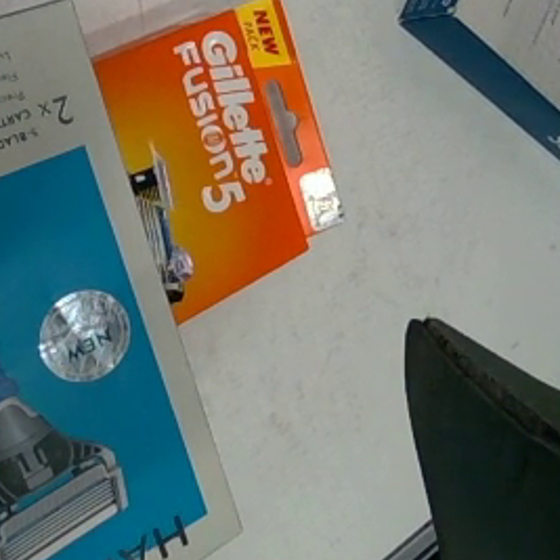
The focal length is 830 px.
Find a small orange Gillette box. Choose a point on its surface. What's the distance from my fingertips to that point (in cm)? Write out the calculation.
Where the fingertips would meet: pixel (188, 331), depth ≈ 14.9 cm
Small orange Gillette box: pixel (208, 101), depth ≈ 30.1 cm
Ahead = object depth - fingertip depth = 30.1 - 14.9 = 15.2 cm
Right of the fingertips ≈ 0.2 cm
Down from the fingertips ≈ -6.6 cm
Straight-line distance = √(ahead² + right² + down²) = √(15.2² + 0.2² + (-6.6)²) = 16.6 cm
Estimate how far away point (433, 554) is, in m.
0.430
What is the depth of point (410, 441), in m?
0.410
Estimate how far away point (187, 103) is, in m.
0.296
